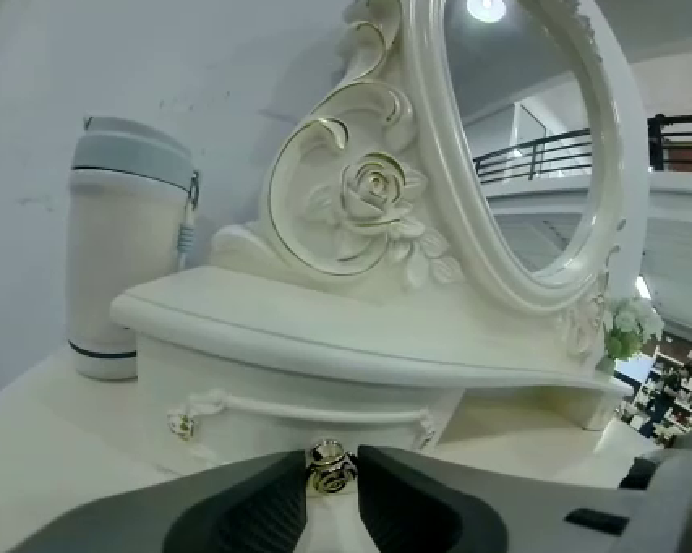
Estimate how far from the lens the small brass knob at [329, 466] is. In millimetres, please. 86 mm
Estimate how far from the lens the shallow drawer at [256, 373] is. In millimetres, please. 84 mm
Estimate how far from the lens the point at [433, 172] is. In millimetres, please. 230 mm
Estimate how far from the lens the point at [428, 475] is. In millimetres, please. 60 mm
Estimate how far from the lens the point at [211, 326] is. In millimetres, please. 75 mm
